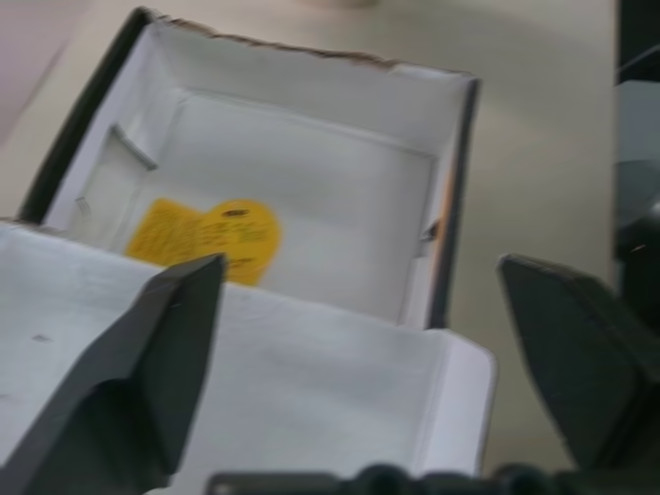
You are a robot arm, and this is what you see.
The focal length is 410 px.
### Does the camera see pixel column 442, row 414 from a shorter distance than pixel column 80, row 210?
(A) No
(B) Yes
(B)

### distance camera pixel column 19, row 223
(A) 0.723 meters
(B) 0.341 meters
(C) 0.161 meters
(C)

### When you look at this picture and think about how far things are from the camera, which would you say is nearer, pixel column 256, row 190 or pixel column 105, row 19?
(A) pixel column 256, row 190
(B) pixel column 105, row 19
(A)

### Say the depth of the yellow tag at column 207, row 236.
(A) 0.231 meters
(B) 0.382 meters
(A)

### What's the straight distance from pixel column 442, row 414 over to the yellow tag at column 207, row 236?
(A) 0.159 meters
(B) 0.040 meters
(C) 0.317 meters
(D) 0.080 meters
(A)

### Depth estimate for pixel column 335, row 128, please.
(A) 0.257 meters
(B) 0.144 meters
(A)

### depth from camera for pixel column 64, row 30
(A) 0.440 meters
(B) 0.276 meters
(B)

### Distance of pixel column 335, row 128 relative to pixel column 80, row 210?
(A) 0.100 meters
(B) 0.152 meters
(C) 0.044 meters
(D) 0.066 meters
(B)

